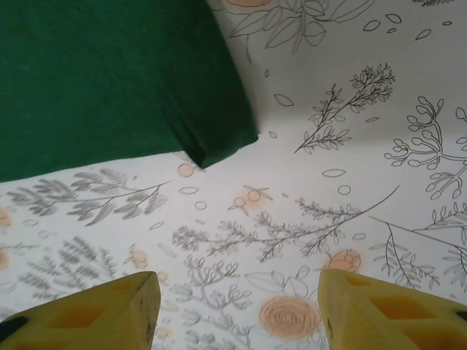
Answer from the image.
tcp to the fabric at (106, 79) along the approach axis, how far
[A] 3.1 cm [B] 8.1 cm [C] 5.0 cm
[B]
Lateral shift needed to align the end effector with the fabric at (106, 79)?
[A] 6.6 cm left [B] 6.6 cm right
[A]
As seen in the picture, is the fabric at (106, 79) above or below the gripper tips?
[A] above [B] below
[A]
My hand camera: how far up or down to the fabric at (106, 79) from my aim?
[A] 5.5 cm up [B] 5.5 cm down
[A]
